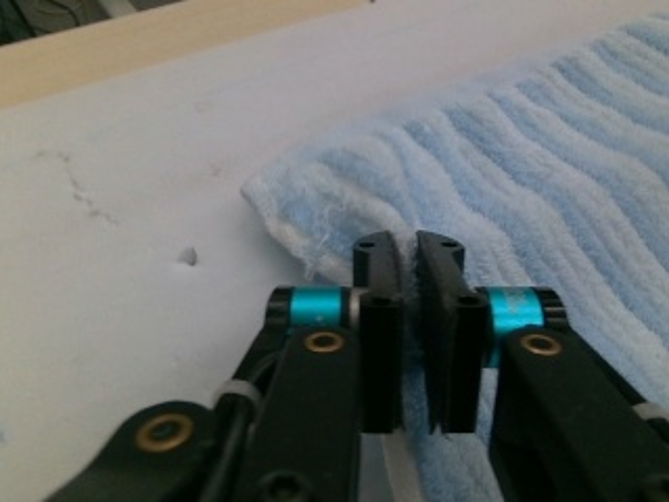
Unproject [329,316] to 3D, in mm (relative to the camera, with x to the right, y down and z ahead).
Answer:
(-1, 12, 80)

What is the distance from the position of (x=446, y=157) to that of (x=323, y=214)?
0.045 m

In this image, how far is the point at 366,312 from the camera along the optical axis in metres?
0.077

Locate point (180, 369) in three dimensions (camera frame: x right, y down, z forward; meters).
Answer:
(-0.039, 0.030, 0.117)

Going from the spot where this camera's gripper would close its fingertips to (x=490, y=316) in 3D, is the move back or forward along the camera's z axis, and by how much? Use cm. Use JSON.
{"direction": "back", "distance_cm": 3.6}

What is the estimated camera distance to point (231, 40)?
194 millimetres

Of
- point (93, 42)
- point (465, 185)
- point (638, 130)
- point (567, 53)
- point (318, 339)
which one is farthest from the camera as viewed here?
point (93, 42)

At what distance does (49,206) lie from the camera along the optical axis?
14.7 cm

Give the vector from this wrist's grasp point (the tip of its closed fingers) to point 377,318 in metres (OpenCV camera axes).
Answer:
(-0.009, 0.004, -0.036)

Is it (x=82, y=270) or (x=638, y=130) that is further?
(x=638, y=130)

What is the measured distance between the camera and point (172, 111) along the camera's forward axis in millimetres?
170

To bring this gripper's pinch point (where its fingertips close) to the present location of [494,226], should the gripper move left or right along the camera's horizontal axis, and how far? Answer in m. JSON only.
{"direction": "right", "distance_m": 0.026}

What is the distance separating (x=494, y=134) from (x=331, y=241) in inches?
2.75

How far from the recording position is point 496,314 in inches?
3.02

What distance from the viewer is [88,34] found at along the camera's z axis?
19.9 cm

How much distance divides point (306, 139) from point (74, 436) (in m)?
0.110

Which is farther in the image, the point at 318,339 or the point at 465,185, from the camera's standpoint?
the point at 465,185

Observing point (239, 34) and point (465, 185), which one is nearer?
point (465, 185)

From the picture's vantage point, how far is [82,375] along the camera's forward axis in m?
0.117

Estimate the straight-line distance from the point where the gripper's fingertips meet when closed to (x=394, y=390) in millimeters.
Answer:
39

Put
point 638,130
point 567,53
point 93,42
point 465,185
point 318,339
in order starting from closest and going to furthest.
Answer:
point 318,339, point 465,185, point 638,130, point 567,53, point 93,42

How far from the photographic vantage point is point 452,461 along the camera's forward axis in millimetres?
82

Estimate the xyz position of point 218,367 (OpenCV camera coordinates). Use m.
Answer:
(-0.029, 0.030, 0.118)

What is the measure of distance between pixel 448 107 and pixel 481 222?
0.055m

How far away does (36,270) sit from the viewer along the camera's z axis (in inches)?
5.28

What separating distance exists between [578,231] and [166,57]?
168 millimetres
